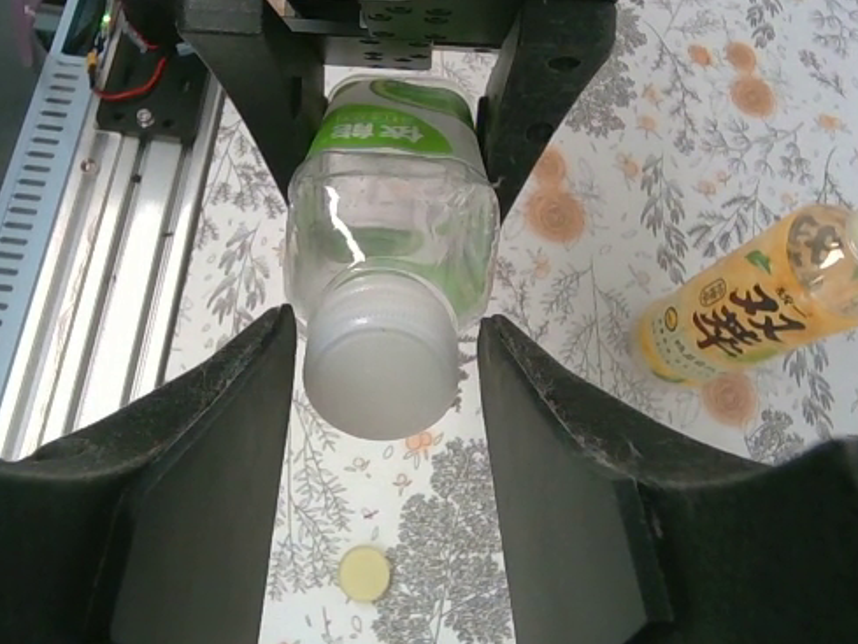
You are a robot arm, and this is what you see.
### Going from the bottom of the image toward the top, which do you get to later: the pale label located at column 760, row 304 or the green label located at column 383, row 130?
the green label

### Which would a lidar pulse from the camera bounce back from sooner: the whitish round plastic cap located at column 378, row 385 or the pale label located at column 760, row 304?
the whitish round plastic cap

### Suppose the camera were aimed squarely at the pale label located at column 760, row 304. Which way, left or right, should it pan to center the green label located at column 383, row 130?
left

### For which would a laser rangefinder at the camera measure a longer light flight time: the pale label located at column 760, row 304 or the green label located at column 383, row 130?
the pale label

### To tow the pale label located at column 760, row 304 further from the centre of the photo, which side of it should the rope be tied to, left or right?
right

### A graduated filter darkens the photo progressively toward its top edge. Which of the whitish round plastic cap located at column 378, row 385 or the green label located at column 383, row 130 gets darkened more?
the green label

